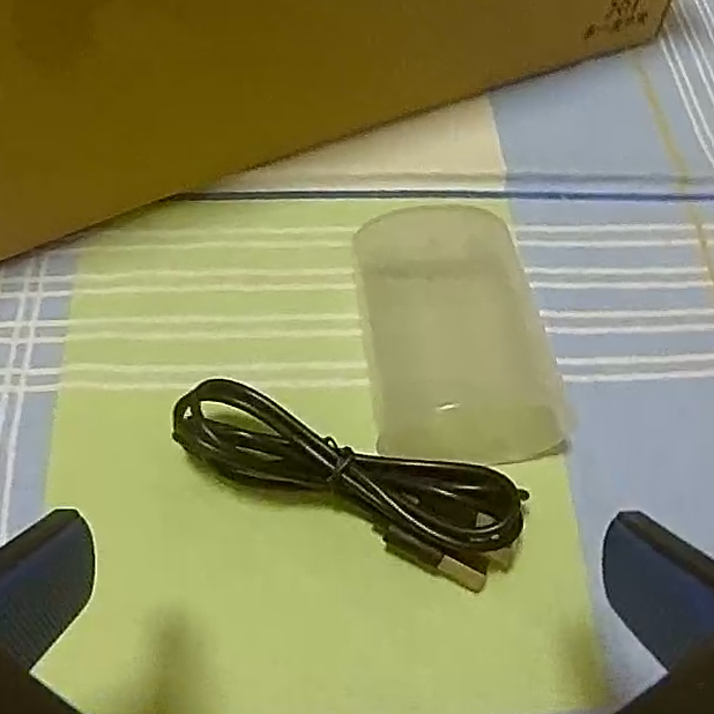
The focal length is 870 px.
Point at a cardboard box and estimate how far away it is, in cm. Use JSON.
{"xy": [132, 13], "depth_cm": 20.7}
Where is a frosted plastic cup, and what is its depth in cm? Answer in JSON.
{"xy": [460, 357], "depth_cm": 25.0}
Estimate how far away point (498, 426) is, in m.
0.238
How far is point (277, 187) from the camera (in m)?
0.285
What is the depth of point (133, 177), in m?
0.257
